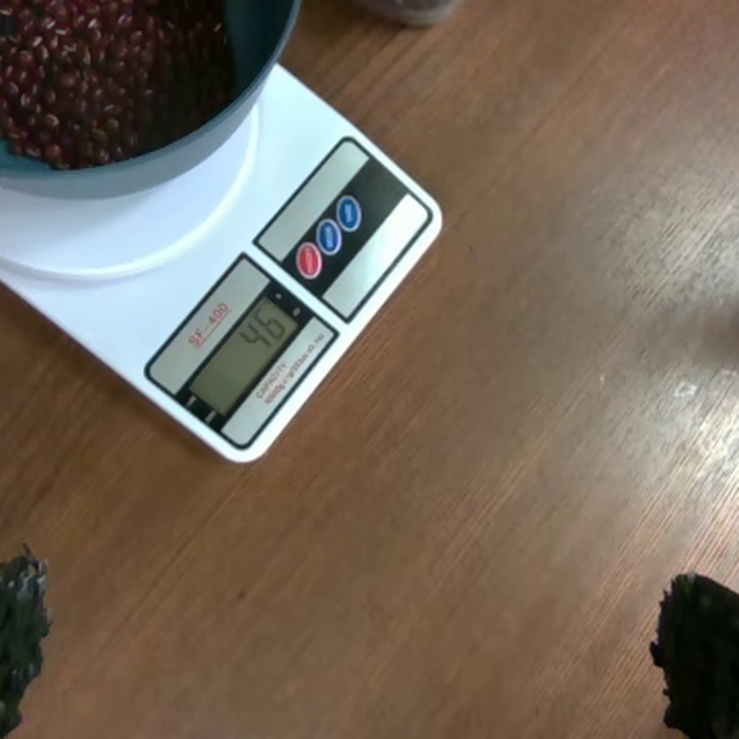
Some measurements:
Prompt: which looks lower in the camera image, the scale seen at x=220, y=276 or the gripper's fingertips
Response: the gripper's fingertips

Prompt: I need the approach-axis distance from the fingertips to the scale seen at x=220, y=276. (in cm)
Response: about 20.7 cm

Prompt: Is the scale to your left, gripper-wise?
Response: yes

